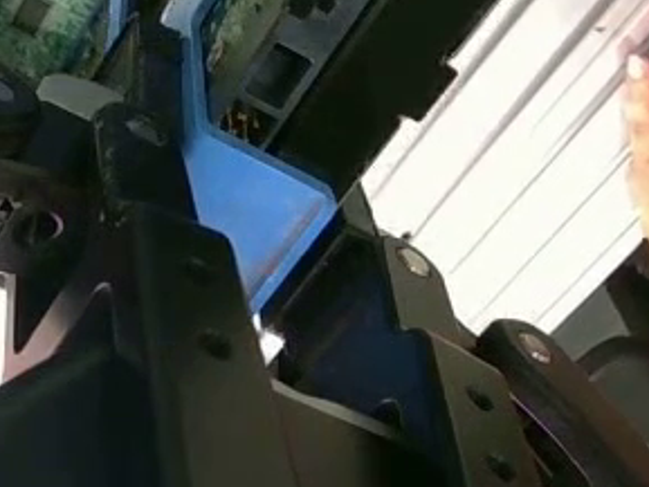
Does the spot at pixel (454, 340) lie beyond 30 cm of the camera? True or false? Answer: False
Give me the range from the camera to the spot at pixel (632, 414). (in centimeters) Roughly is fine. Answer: 80 cm
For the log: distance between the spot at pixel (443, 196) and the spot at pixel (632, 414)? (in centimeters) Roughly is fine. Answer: 34 cm
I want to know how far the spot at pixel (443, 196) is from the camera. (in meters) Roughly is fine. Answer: 0.57 m
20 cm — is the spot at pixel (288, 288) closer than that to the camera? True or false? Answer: True
